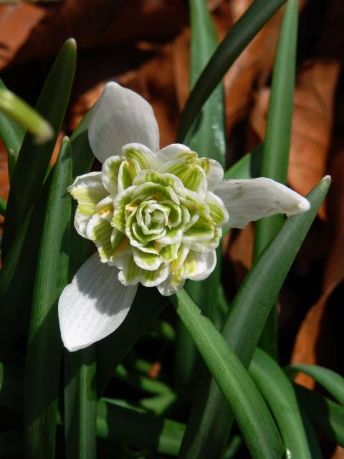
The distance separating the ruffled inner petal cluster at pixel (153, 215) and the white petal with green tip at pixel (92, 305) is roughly 2.0 centimeters.
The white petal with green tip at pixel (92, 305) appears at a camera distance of 15.2 centimeters.
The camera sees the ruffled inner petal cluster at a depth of 14.6 centimeters.
